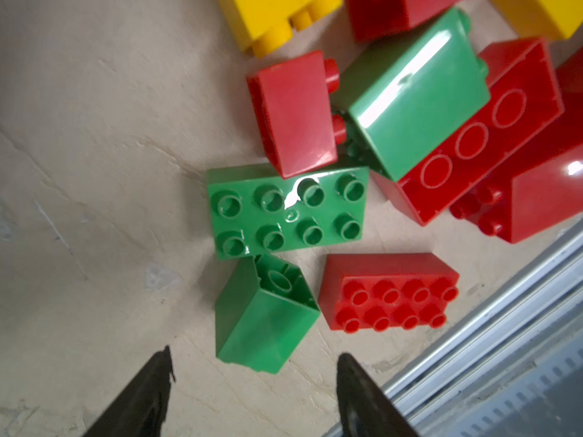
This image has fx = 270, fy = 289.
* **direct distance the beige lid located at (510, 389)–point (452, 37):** Not in this picture
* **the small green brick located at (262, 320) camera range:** 11.3cm
